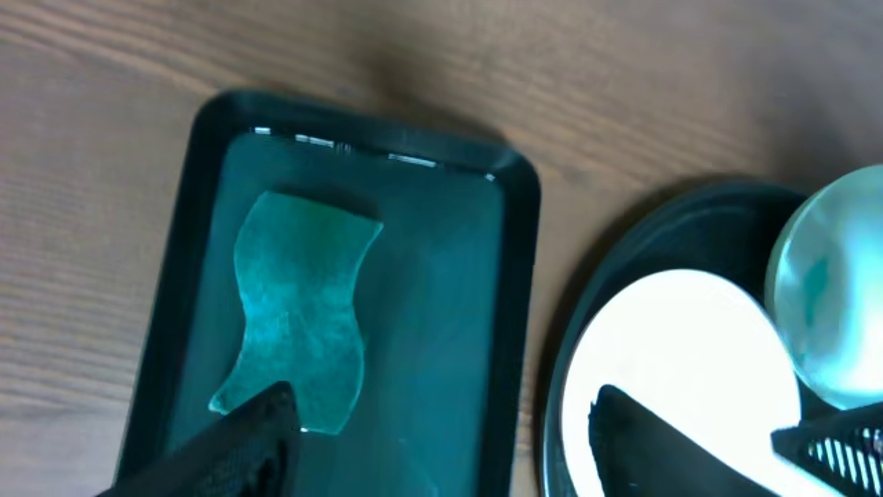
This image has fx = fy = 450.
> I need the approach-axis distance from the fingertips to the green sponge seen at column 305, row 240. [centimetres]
Around 14.0 centimetres to go.
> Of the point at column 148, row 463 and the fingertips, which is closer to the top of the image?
The fingertips are nearer the top of the image than the point at column 148, row 463.
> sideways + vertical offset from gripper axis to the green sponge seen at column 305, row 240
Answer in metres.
Go 0.072 metres to the left and 0.026 metres down.
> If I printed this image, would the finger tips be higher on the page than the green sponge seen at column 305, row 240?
No.
